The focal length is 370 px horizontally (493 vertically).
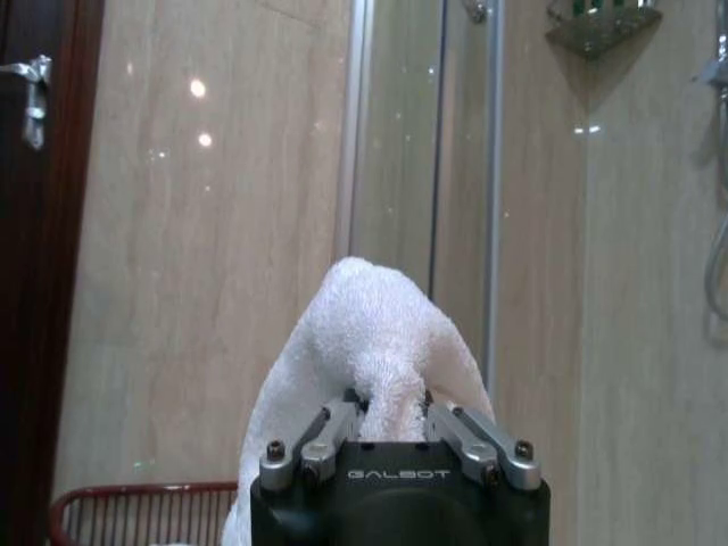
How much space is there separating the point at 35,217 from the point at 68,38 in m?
0.25

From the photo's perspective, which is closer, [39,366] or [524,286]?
[39,366]

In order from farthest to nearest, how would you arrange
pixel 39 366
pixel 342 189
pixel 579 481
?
pixel 579 481 > pixel 342 189 > pixel 39 366

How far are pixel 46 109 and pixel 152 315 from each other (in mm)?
381

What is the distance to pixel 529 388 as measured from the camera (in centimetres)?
110.4

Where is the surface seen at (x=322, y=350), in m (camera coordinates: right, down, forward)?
(-0.028, 0.034, 0.222)

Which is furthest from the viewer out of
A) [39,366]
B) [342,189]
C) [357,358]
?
[342,189]

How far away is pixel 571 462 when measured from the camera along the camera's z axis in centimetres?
114.4

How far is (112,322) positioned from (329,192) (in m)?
0.48

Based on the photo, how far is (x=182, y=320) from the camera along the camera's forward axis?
29.09 inches

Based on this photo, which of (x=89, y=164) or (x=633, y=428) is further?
(x=633, y=428)

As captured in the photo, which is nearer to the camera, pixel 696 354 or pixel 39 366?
pixel 39 366

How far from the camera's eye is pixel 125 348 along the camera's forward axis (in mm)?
699

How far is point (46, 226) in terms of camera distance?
650mm

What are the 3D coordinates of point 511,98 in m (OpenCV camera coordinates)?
(0.423, -0.398, 1.112)

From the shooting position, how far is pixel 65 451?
65.7 centimetres

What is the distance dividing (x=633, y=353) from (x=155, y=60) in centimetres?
129.3

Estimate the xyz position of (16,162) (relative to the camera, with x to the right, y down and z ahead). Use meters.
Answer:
(-0.693, -0.166, 0.725)

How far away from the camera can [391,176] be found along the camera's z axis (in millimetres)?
913

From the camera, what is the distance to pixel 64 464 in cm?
65.6

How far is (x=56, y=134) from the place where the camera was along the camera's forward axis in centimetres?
66.5

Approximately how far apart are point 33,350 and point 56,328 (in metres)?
0.04

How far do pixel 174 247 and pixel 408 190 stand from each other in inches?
21.25
